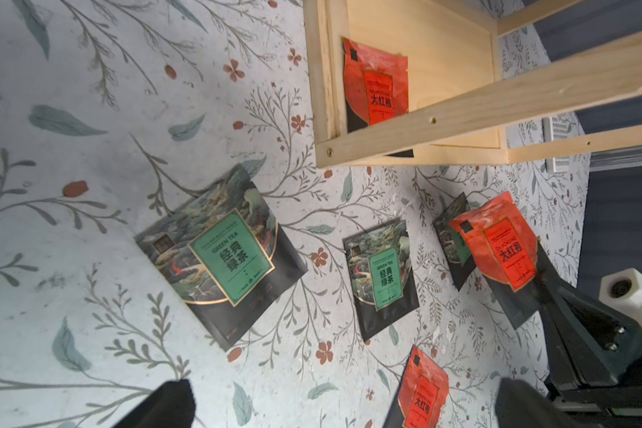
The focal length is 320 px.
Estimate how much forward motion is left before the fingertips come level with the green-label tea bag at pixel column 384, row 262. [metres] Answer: 0.191 m
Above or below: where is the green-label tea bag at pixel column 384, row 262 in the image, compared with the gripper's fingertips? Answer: above
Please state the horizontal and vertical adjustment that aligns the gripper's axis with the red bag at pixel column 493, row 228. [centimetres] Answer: 12.3 cm right / 4.0 cm down
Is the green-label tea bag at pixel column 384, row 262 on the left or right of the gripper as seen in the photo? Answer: right
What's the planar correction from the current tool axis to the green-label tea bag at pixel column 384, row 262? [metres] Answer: 0.042 m right / 0.089 m down
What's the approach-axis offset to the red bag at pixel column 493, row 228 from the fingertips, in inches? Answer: 6.5 in
